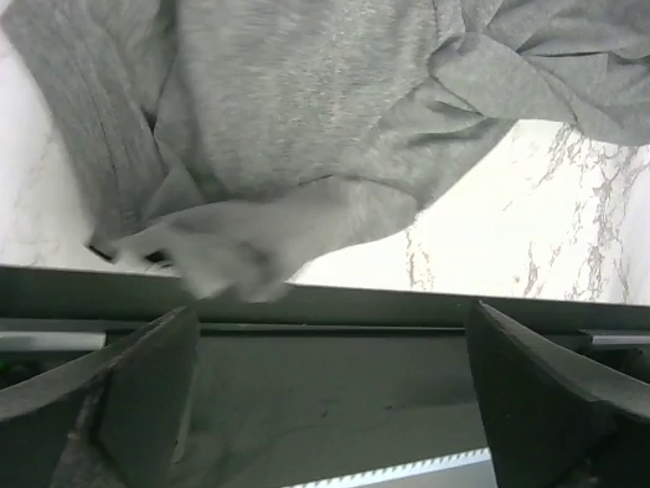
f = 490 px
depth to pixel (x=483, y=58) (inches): 13
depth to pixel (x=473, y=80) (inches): 13
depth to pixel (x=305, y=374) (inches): 13
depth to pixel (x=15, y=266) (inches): 9
